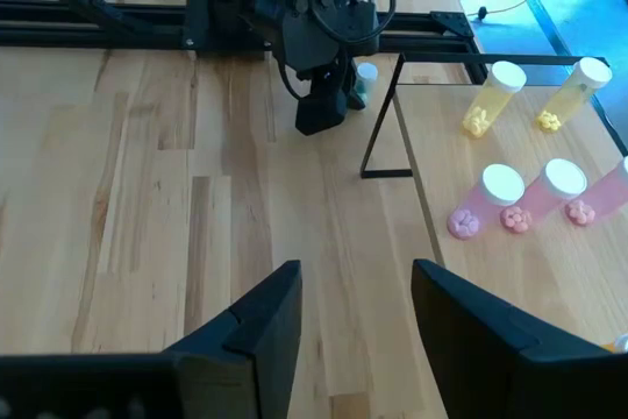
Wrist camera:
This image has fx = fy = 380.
Query: Would shifting the gripper to the right, as the camera sees it, shrink its sideways misalignment with the ribbed matt white plastic cap at pixel (564, 178)?
Result: yes
Query: Would the yellow bottle at pixel (590, 77) be on the right or left hand side of a person facing the camera head-on?
Result: left
Query: If the yellow bottle at pixel (590, 77) gets towed away from the middle of the image, which side goes last, right or left?
Result: left
